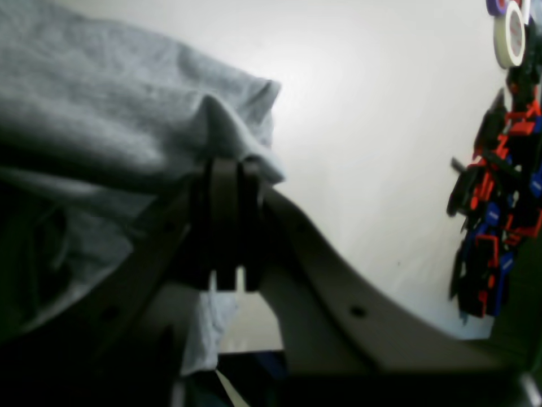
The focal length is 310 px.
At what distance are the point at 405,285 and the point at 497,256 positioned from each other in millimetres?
222

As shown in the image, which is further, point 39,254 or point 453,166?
point 453,166

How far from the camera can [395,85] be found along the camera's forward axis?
421 mm

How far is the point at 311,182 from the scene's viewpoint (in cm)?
33.7

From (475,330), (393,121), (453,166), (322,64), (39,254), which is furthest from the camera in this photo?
(475,330)

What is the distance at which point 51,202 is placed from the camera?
0.154 meters

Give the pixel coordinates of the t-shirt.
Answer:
(61, 107)

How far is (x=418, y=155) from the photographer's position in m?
0.482

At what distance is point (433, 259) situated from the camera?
0.560 metres

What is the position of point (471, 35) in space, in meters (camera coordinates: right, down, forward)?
(0.332, -0.281, 0.556)

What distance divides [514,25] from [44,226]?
81.8 cm

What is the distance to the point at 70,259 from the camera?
0.166 meters

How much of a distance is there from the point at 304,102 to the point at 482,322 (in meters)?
0.761

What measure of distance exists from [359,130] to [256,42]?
17.2 centimetres

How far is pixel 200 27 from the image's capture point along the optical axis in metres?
0.228

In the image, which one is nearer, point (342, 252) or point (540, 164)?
point (342, 252)

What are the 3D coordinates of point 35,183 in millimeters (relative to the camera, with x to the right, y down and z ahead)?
(-121, -10, 146)

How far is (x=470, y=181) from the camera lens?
0.563 meters
